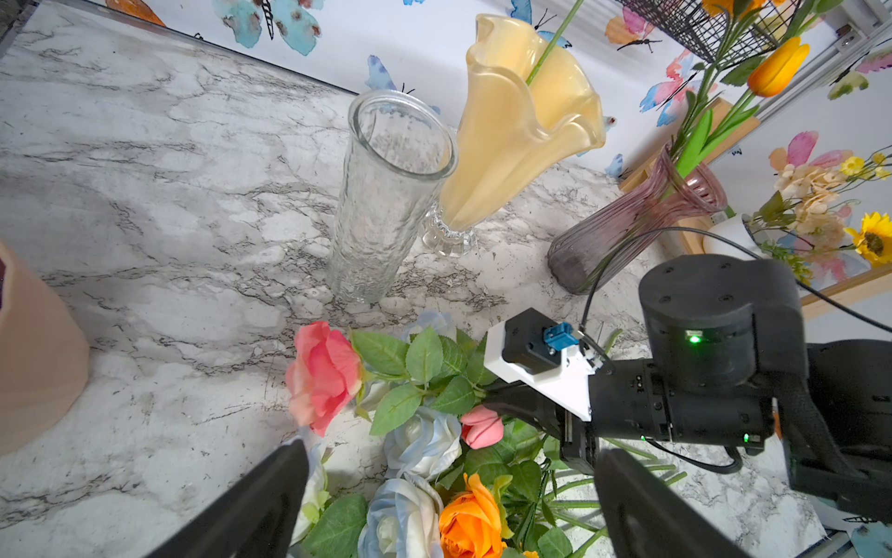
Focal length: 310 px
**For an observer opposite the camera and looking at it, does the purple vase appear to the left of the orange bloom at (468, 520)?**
yes

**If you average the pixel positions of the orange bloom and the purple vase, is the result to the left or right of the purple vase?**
left

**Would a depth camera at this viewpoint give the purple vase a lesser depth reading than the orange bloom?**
no

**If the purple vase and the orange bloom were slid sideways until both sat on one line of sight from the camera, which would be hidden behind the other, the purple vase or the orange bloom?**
the purple vase

